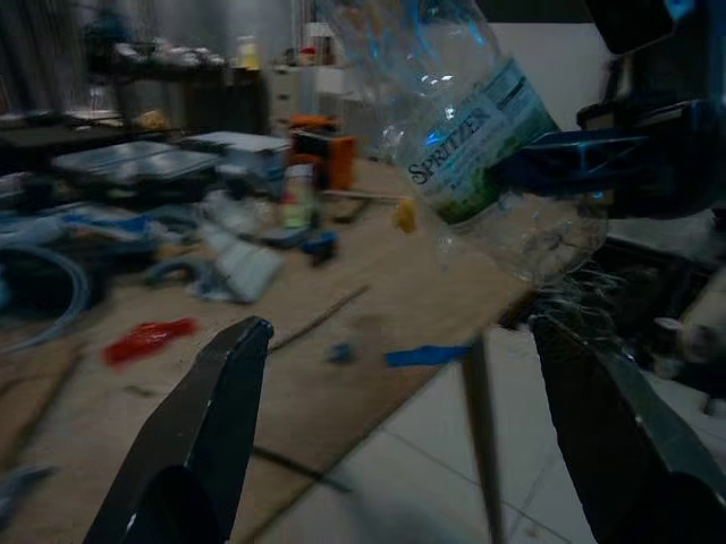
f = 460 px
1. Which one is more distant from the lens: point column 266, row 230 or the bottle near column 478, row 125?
Point column 266, row 230
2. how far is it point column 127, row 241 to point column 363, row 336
About 11.3 inches
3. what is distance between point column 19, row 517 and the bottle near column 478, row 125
About 11.5 inches
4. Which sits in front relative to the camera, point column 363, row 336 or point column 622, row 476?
Point column 622, row 476
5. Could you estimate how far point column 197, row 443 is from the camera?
About 2.7 inches
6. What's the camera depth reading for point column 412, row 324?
About 15.9 inches
